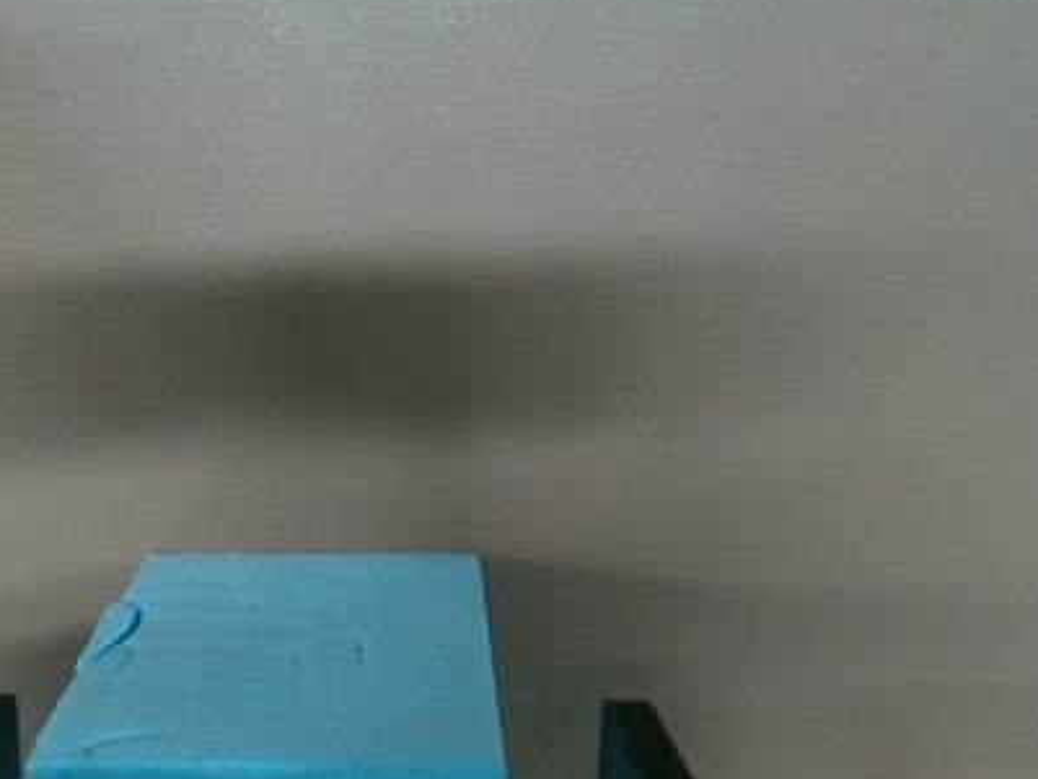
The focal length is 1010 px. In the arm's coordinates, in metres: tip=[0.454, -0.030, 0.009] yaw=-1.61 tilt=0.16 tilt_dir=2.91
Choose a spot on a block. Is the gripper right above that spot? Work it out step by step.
Block: pixel (267, 762)
Spot straight below the gripper: (312, 724)
Offset right in the image ≈ -0.002 m
Offset up in the image ≈ 0.022 m, ignoring height (the point only appears below the landing spot because of the viewpoint)
Image right, in the arm's axes = (cos(yaw), sin(yaw)) = (cos(-1.61), sin(-1.61)) = (-0.039, -0.999)
Image up, in the arm's axes = (-sin(yaw), cos(yaw)) = (0.999, -0.039)
Move = offset right × image right + offset up × image up = -0.002 × (-0.039, -0.999) + 0.022 × (0.999, -0.039) = (0.022, 0.001) m
Target = tip + move = (0.454, -0.030) + (0.022, 0.001) = (0.476, -0.029) m
Length of the move = √(0.022² + 0.001²) = 0.022 m
Lined up (within 0.02 m)? 0.022 ≥ 0.02, so no
